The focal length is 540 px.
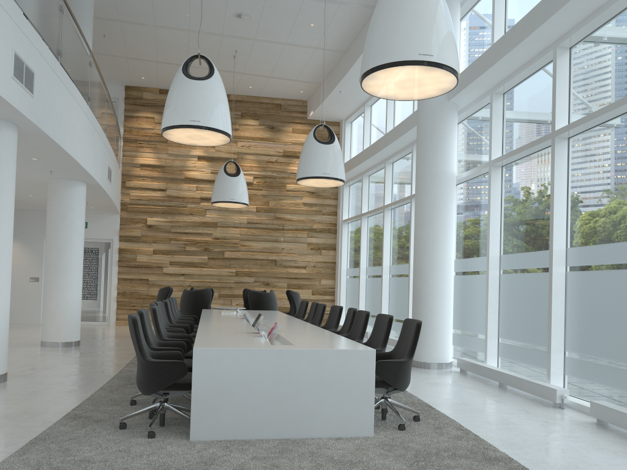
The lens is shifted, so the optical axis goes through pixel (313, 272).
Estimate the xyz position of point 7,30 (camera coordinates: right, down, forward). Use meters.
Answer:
(-3.18, -2.51, 5.64)

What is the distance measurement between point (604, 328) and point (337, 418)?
320 centimetres

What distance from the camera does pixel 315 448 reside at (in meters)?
4.17

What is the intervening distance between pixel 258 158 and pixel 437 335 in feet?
29.6

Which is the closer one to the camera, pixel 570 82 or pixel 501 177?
pixel 570 82

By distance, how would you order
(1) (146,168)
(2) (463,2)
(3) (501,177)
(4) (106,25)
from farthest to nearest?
(1) (146,168) → (4) (106,25) → (2) (463,2) → (3) (501,177)

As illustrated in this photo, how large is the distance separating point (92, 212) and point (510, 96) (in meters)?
11.4

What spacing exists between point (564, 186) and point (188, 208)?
11.0 m

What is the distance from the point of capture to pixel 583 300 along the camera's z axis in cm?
611

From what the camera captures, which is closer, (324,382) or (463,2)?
(324,382)

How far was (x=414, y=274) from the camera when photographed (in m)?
8.88

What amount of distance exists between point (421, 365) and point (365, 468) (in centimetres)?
510

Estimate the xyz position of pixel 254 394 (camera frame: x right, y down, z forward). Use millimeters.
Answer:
(-474, 978, 4358)

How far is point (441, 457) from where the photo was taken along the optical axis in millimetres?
4027

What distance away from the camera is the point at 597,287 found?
5877 mm

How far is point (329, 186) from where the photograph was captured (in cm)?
990

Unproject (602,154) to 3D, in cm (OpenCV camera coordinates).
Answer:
(312, -128, 587)

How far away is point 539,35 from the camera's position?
21.0 ft

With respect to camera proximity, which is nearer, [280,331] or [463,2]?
[280,331]

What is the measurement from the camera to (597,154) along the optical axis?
5956 millimetres

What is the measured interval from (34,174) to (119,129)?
16.3 ft

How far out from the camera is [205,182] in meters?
15.5

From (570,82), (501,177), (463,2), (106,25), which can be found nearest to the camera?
(570,82)
